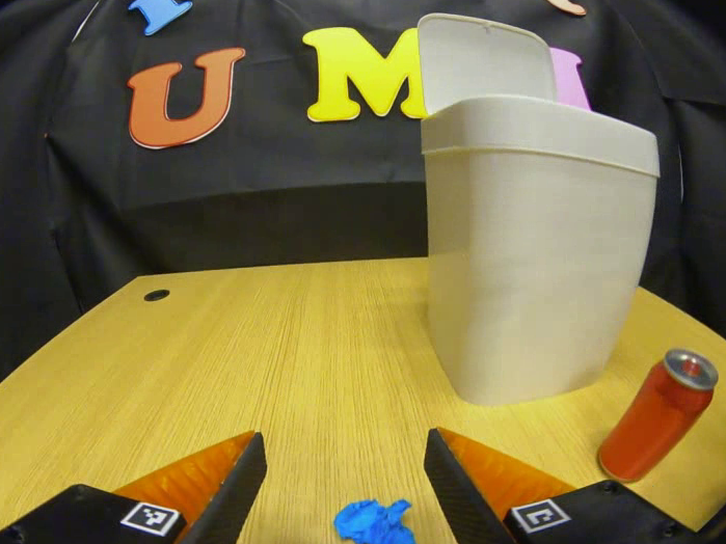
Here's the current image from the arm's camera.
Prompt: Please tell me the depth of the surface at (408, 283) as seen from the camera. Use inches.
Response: 21.1 inches

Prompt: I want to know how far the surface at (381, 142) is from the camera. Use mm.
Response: 610 millimetres

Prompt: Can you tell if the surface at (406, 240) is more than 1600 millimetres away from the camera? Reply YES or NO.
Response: NO

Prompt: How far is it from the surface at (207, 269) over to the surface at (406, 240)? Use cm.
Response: 42.2 centimetres

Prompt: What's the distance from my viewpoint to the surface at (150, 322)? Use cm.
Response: 41.7 centimetres

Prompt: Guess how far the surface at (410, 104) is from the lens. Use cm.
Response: 59.5 centimetres

